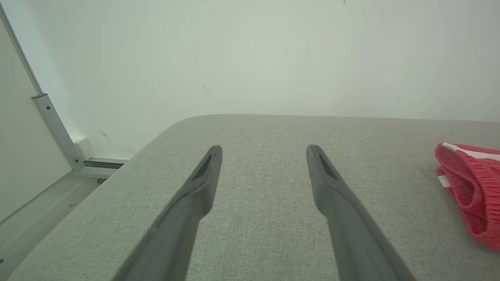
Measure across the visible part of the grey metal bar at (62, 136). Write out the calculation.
True size ≈ 33.1 cm
Opposite edges: (38, 95), (81, 169)
Size in pixels = √((81 − 38)² + (169 − 95)²) = 86 px
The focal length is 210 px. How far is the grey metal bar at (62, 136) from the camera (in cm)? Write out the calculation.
Depth = focal length × true size / size in pixels = 210 × 33.1 / 86 = 80.8 cm
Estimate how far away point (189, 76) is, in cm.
68.7
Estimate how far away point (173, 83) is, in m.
0.708
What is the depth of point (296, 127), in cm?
43.7
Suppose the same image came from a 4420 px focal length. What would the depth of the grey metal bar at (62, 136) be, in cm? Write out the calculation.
Depth = focal length × true size / size in pixels = 4420 × 33.1 / 86 = 1701.2 cm
